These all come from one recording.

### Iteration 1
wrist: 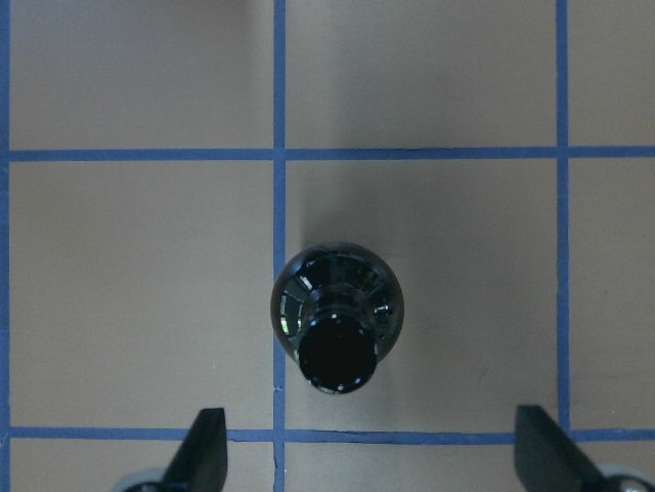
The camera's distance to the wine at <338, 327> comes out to 15.4 centimeters.
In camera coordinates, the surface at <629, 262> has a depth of 40.0 centimeters.

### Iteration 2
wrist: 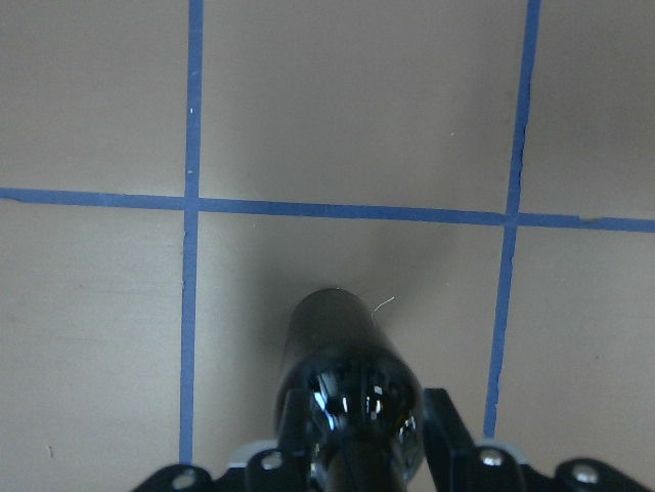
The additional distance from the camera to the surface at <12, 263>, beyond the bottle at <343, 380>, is 15.1 centimeters.

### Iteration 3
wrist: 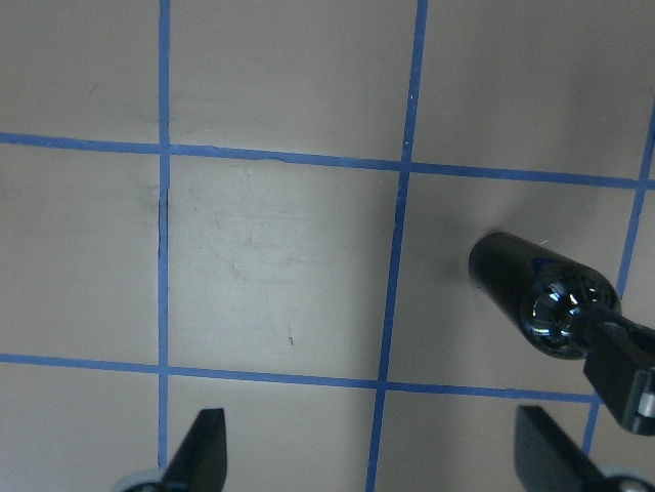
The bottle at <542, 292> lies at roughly 33.9 centimeters from the camera.

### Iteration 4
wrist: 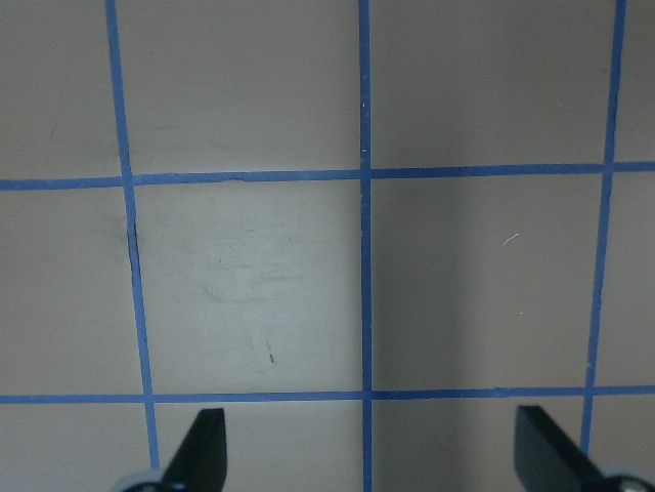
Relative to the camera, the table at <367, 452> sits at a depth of 52.9 centimeters.
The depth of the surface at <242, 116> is 46.6 centimeters.
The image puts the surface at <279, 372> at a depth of 51.4 centimeters.
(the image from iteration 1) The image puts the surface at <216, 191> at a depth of 40.5 centimeters.
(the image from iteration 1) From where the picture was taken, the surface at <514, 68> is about 40.1 centimeters away.
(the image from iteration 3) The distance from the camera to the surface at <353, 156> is 47.2 centimeters.
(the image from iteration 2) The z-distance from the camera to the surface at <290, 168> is 34.8 centimeters.
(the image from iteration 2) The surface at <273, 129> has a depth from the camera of 34.4 centimeters.
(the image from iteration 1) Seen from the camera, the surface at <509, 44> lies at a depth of 40.1 centimeters.
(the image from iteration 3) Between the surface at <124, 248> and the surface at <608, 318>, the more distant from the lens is the surface at <124, 248>.
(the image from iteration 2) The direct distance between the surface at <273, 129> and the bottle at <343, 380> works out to 21.0 centimeters.
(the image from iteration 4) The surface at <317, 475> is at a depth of 53.5 centimeters.
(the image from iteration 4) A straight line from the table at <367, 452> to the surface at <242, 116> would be 38.6 centimeters long.
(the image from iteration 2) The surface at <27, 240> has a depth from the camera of 34.3 centimeters.
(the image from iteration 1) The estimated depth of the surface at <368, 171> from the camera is 40.3 centimeters.
